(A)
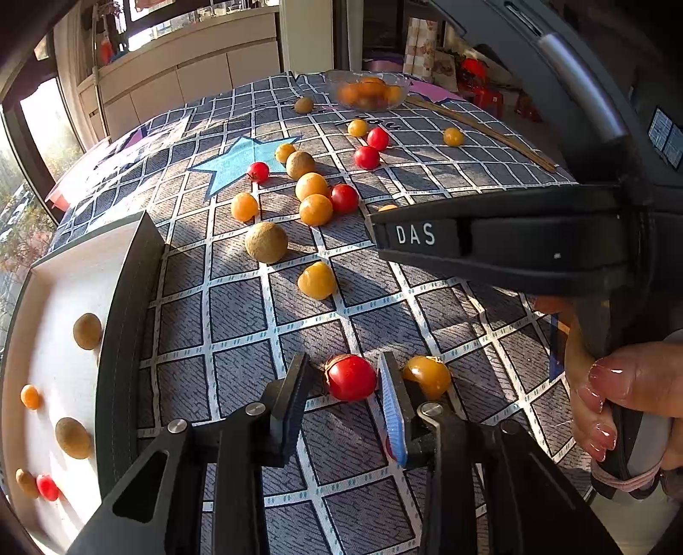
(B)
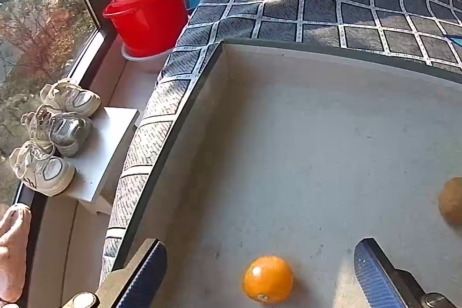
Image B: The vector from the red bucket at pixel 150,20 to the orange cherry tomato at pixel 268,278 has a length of 104 cm.
